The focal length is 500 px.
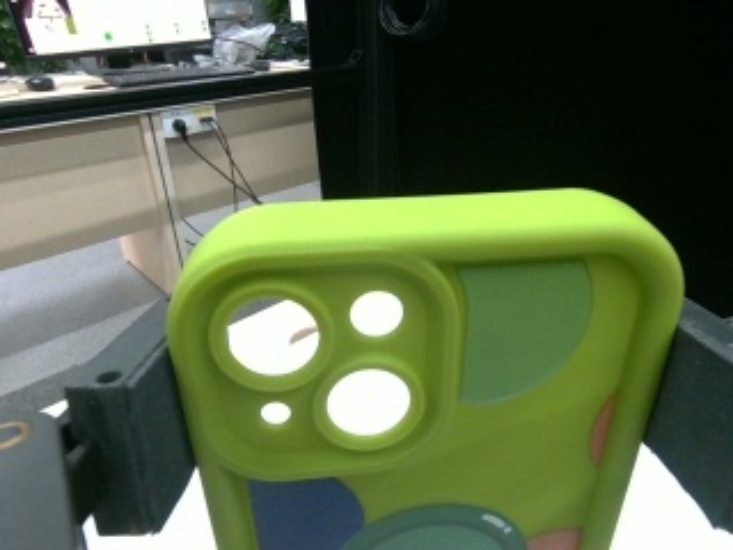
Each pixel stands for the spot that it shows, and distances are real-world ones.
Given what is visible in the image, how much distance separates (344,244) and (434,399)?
0.029 metres

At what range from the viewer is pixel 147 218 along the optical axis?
1579mm

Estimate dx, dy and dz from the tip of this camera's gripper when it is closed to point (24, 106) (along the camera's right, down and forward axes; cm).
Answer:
(-60.1, -29.8, 74.8)

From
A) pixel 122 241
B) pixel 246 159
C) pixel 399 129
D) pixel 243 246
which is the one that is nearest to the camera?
pixel 243 246

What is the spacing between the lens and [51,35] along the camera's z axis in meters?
1.506

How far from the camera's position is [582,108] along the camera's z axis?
101.5cm

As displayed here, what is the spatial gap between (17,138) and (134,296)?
28.15 inches

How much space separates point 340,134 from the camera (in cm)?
137.0

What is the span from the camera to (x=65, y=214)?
4.672 ft

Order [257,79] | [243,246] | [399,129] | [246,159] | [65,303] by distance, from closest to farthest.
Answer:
[243,246], [257,79], [399,129], [246,159], [65,303]

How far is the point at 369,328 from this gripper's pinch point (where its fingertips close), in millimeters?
40

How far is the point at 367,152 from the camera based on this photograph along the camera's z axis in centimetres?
141.0

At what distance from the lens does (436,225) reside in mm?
71

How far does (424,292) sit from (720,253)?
42.35 inches

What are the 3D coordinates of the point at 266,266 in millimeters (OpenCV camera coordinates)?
(-14, -1, 70)

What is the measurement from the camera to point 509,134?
1.161 m

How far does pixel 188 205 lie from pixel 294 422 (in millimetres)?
1668

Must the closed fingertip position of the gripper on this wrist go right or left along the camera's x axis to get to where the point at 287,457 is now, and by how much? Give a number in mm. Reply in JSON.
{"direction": "left", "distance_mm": 25}

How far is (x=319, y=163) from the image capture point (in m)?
1.382

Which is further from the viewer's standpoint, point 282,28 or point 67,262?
point 67,262

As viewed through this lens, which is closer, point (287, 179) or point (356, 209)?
point (356, 209)

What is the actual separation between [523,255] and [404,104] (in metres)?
1.363

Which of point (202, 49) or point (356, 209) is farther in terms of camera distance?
point (202, 49)

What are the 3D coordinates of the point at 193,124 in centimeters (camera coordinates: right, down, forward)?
(-52.3, -45.5, 151.4)

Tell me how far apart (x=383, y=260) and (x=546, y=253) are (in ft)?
0.077

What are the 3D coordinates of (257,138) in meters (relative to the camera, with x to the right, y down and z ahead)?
(-0.368, -0.463, 1.696)

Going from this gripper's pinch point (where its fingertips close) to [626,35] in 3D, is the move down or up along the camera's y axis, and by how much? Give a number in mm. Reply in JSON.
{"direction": "up", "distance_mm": 453}
